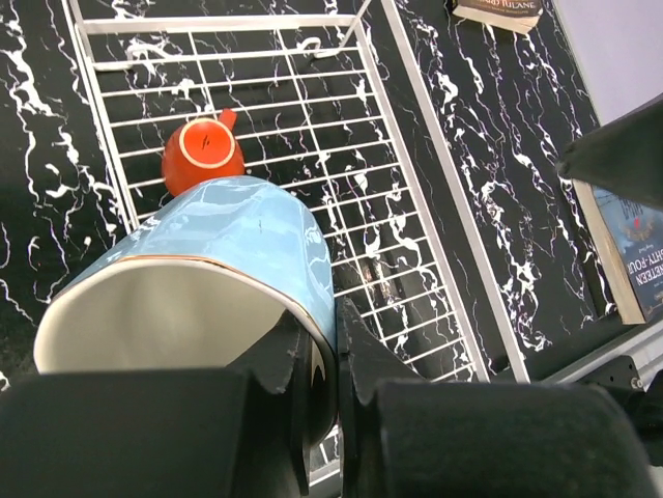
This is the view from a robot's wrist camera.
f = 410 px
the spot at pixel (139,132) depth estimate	368 mm.
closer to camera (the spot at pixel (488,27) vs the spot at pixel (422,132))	The spot at pixel (422,132).
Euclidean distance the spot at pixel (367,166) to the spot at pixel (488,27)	301 mm.
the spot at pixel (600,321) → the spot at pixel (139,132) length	593 mm.
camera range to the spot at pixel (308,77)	440 mm.
